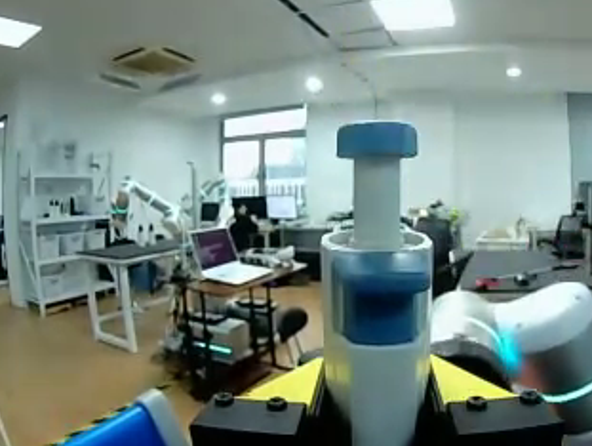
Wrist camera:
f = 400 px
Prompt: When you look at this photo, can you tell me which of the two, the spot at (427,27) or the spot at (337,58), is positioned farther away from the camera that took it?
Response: The spot at (337,58) is the farther one.

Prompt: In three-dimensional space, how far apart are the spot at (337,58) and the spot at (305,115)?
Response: Around 199 centimeters.

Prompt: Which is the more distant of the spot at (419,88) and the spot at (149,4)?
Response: The spot at (419,88), by depth.

